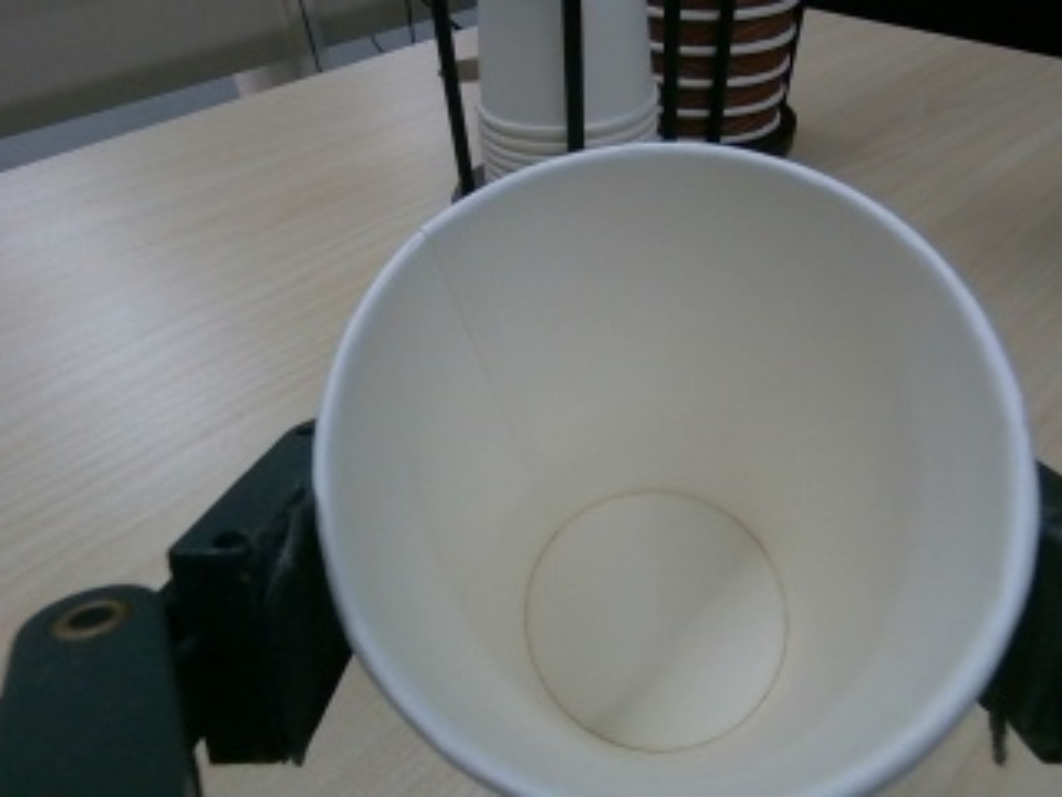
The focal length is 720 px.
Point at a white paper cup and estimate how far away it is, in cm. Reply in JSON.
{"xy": [675, 466], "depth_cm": 11.4}
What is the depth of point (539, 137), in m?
0.273
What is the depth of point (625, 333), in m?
0.093
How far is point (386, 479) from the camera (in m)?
0.079
